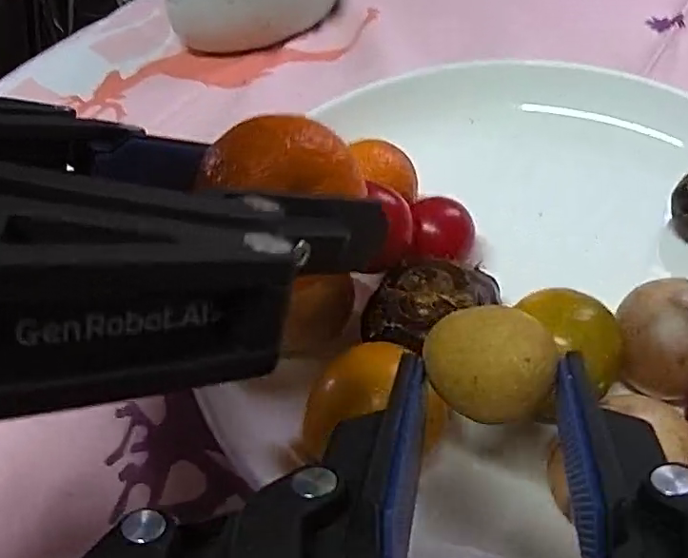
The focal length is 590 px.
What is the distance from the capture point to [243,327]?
78 millimetres

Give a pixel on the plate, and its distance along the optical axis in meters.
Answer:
(599,180), 0.244 meters

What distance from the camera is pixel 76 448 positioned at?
205mm

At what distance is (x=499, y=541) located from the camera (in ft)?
0.49

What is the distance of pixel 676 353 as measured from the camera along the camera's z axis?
15.1 centimetres

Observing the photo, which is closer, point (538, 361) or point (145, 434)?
point (538, 361)

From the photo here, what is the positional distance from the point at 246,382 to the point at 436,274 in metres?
0.07

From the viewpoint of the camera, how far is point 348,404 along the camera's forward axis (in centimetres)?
15.5

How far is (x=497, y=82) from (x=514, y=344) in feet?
0.67

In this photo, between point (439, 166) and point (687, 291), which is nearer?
point (687, 291)

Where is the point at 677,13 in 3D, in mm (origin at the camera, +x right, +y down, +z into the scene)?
(232, -192, 338)

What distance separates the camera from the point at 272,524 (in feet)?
0.24

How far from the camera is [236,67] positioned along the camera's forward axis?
0.38 metres

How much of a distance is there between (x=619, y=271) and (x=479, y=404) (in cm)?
12.7

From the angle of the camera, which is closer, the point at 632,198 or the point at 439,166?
the point at 632,198

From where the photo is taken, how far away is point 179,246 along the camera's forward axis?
2.76 inches

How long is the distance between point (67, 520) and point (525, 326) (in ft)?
0.58

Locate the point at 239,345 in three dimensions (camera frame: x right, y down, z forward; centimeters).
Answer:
(-1.4, 0.9, 7.8)

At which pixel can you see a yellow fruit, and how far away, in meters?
(492,364), 0.114 meters
